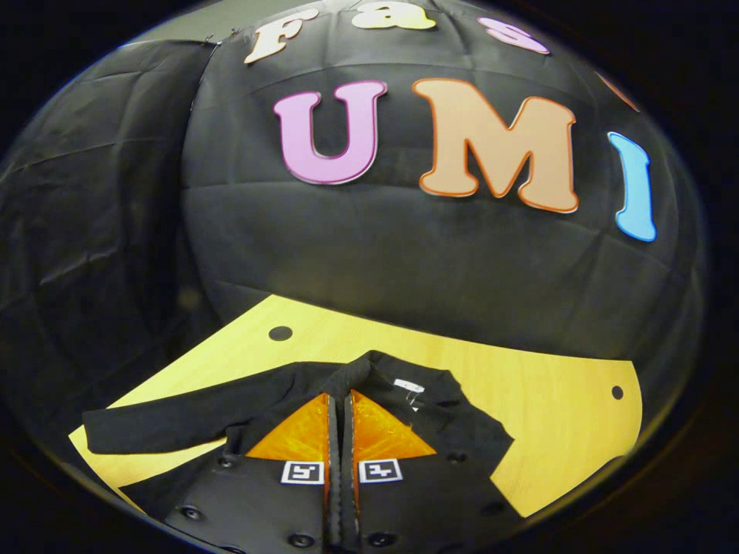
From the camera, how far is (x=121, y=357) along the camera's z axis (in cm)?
51.3

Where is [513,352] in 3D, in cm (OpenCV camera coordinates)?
(34.9, 18.8, 50.6)

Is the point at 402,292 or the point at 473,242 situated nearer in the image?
the point at 473,242

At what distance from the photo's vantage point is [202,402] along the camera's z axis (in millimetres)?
299

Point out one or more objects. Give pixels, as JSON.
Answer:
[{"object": "garment", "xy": [386, 400]}]

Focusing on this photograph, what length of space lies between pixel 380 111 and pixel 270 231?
0.467 metres

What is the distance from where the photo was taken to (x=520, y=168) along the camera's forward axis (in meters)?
0.412

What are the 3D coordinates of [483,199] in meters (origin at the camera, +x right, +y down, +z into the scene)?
(0.242, -0.187, 0.476)

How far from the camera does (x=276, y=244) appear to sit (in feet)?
2.263

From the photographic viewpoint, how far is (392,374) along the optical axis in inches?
17.07

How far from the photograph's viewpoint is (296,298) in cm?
75.4

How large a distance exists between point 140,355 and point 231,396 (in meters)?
0.670

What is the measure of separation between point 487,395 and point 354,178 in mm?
585

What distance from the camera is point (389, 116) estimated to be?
0.451 meters

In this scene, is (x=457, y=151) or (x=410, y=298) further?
(x=410, y=298)

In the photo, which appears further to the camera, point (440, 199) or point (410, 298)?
point (410, 298)

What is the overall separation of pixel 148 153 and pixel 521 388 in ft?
4.057

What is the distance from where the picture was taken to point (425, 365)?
475 millimetres
